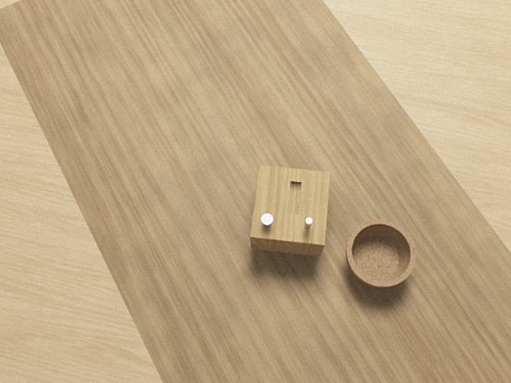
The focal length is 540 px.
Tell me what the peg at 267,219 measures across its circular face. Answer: 0.010 metres
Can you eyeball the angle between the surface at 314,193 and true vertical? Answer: 90 deg
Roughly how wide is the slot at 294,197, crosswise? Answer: 0.010 metres
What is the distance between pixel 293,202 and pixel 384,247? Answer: 0.101 metres
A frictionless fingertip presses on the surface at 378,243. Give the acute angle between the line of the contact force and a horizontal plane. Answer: 90 deg
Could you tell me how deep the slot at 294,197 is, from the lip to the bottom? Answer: 0.005 metres
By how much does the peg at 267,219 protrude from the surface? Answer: 0.010 metres
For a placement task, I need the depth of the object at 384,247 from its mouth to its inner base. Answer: 0.024 metres
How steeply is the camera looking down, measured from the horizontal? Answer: 70 deg
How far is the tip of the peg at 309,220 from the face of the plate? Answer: 0.018 metres
